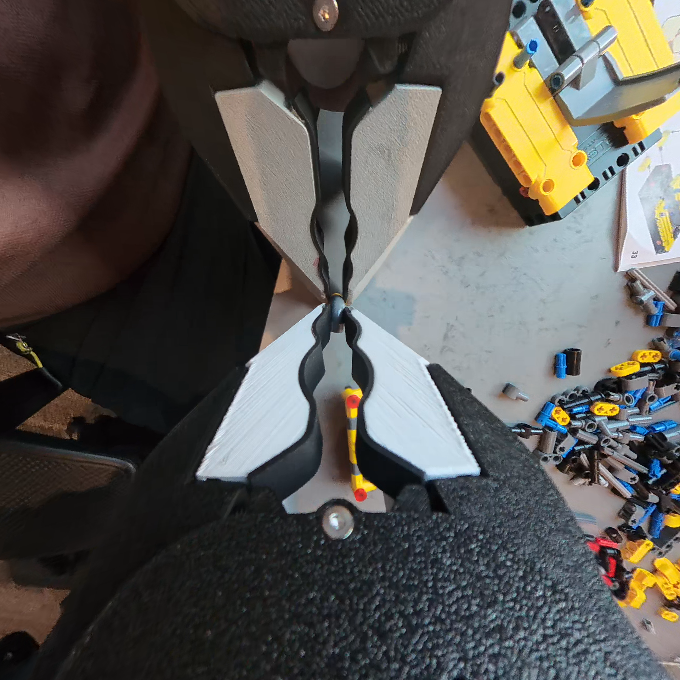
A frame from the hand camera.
Say the depth of the booklet at column 647, row 220. No need to be exact. Write numbers in words. -> Sixteen centimetres.
how far away is the point at column 554, row 13 from the camera in this shot
No need to be exact. Write numbers in words. -> Twelve centimetres.
i need the depth for the point at column 548, row 370
No need to be exact. Write numbers in words. -> Nineteen centimetres.
Could you estimate how far the point at column 622, row 413 is from the camera? No need to be exact. Write numbers in words. -> Nineteen centimetres.
How much extra distance from the camera does the point at column 604, row 180 have compared with the point at column 491, row 529? No need to be exact. Write numbers in words. -> Eight centimetres.
Please report the distance between the lens and the point at column 282, row 118. No need to be exact. Write numbers in words. -> Eight centimetres.
camera to the point at column 399, row 117 distance pls
No need to be exact. Write numbers in words. -> Nine centimetres.
